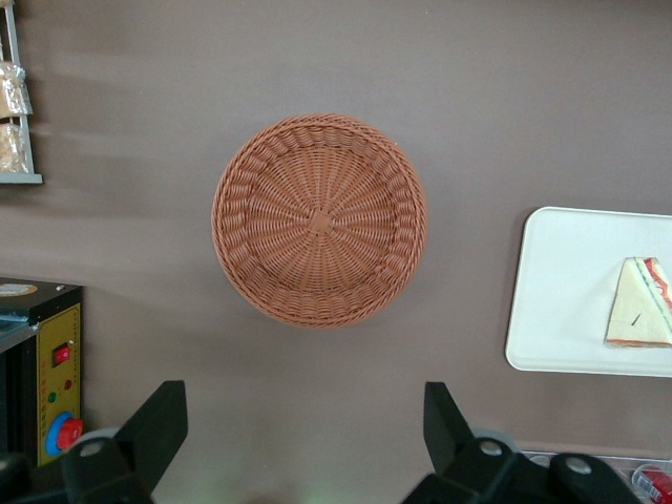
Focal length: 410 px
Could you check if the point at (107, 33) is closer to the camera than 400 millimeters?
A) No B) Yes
A)
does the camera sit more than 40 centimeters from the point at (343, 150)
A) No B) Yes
B)
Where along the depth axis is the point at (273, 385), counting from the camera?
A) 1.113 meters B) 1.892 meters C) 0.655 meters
C)
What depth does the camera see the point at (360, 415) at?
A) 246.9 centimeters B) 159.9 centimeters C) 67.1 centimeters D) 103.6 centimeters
C)
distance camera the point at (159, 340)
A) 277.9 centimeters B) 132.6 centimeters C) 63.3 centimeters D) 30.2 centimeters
C)
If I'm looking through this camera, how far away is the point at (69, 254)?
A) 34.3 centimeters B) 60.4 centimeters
B)
